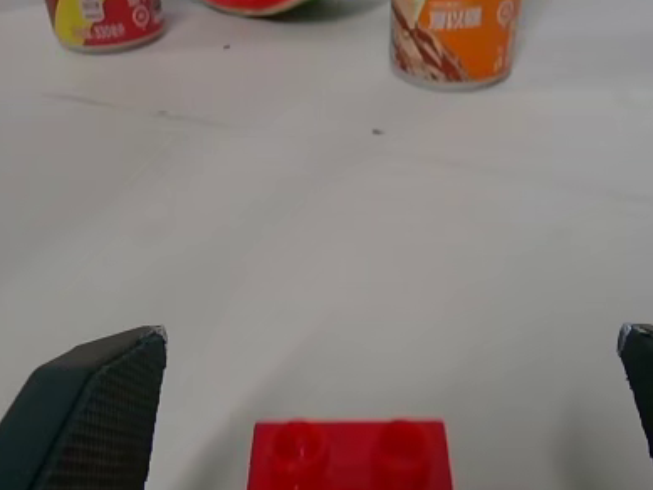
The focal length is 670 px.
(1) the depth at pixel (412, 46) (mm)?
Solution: approximately 303 millimetres
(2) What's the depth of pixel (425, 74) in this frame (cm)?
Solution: approximately 30.4 centimetres
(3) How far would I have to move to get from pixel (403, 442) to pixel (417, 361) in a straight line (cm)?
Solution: approximately 6.9 centimetres
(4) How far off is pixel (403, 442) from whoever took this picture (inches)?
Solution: approximately 4.0 inches
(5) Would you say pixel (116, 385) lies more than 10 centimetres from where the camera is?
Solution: no
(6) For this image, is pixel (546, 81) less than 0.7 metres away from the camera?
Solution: yes
